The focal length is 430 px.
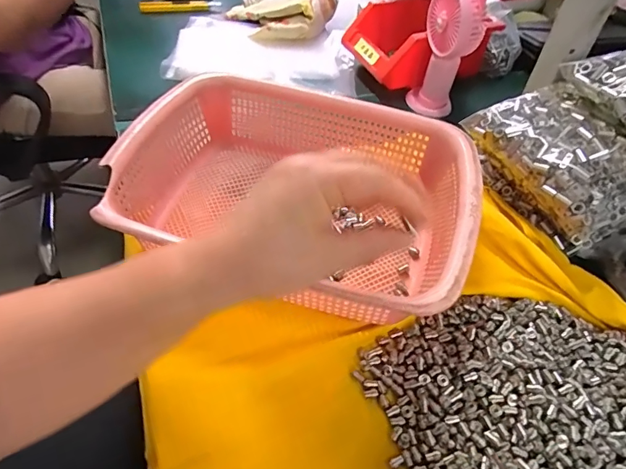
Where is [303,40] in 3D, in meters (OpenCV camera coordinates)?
(-0.015, -0.290, 0.650)

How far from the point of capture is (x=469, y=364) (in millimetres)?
324

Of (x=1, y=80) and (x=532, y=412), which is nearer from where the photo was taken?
(x=532, y=412)

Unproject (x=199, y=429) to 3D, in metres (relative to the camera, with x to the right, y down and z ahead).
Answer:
(-0.077, 0.133, 0.295)

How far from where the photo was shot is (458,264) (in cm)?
30.5

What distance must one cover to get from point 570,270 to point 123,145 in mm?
399

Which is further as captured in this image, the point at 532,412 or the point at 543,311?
the point at 543,311

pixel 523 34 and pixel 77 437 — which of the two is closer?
pixel 77 437

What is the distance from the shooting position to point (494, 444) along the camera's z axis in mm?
295

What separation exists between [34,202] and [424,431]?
4.634ft

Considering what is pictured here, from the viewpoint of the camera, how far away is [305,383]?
31.9 cm

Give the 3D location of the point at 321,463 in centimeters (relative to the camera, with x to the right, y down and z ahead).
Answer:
(0.5, 15.2, 28.9)

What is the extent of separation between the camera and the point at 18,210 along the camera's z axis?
4.360 ft

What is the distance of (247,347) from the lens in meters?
0.333

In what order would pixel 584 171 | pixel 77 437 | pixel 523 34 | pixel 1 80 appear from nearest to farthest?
pixel 584 171
pixel 77 437
pixel 523 34
pixel 1 80

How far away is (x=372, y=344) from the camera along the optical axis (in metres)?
0.345

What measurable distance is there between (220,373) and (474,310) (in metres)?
0.211

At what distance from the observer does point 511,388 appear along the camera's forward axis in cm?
31.4

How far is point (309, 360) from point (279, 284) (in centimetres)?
12.0

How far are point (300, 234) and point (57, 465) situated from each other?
1.165 feet

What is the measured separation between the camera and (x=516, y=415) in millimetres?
305

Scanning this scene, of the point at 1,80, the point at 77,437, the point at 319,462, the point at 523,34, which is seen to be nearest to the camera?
the point at 319,462

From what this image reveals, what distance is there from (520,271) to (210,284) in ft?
0.948
